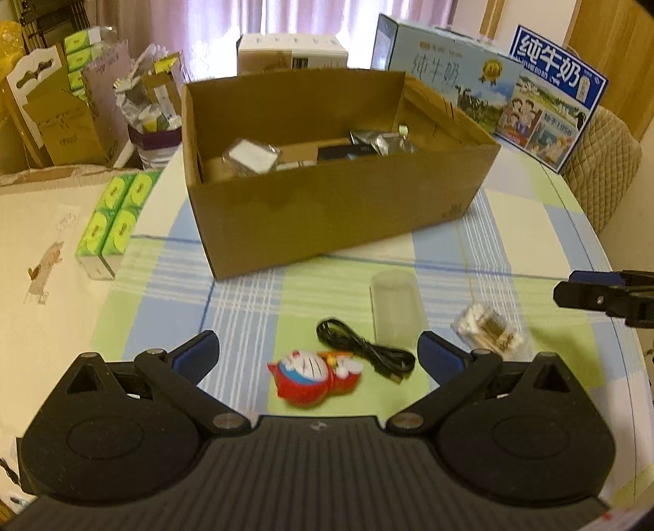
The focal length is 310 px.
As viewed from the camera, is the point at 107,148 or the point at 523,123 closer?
the point at 523,123

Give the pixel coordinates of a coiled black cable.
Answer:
(364,353)

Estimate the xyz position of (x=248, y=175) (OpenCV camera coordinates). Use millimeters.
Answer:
(-50, -59, 204)

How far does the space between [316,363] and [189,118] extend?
25.4cm

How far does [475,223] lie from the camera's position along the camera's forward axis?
38.7 centimetres

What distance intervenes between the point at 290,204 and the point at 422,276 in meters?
0.172

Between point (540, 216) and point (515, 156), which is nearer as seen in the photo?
point (540, 216)

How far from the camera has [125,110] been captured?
746 mm

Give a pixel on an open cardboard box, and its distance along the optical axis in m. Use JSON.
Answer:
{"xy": [327, 213], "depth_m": 0.268}

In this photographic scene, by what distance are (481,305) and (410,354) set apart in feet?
0.329

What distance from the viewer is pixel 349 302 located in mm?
297

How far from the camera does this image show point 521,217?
41.0cm

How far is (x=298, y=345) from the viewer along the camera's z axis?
265 mm

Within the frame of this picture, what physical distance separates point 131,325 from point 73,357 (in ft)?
1.281

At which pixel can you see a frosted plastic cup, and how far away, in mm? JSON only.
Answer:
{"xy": [397, 311], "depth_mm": 295}

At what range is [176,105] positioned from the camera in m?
0.823

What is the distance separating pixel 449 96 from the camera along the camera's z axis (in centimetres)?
46.1

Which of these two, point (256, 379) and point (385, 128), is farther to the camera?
point (385, 128)

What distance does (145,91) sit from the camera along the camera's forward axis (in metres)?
0.769

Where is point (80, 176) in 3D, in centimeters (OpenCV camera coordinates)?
(-78.7, -27.4, 75.0)
